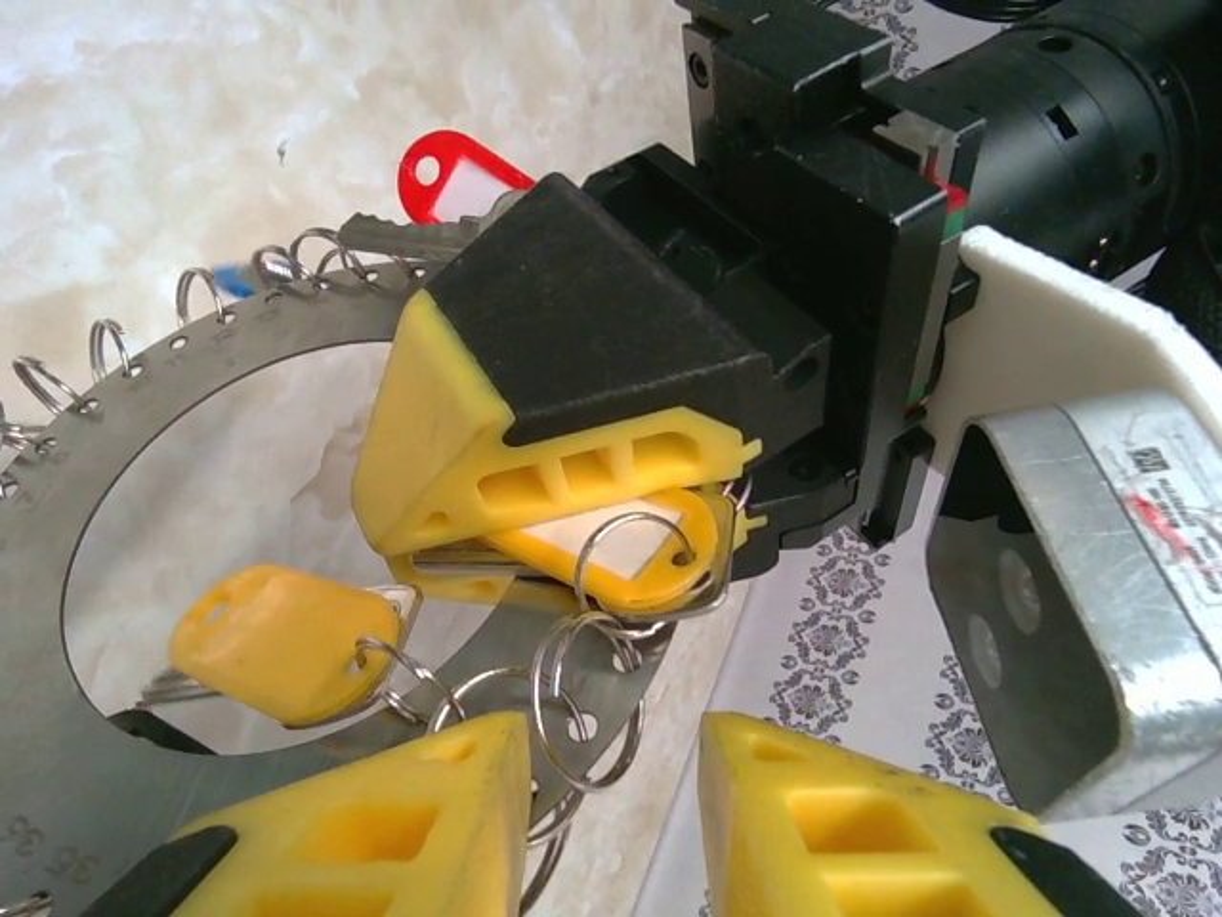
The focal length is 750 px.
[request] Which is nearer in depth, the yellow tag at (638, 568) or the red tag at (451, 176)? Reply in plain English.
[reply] The yellow tag, I think.
